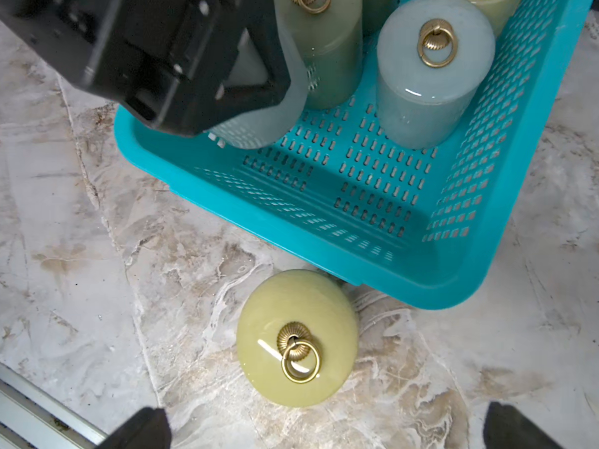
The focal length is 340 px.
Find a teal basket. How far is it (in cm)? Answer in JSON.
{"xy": [393, 217], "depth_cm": 30.4}
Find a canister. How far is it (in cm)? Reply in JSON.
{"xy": [437, 40], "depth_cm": 22.4}
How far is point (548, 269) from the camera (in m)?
0.287
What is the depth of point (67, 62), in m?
0.107
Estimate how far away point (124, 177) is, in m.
0.347
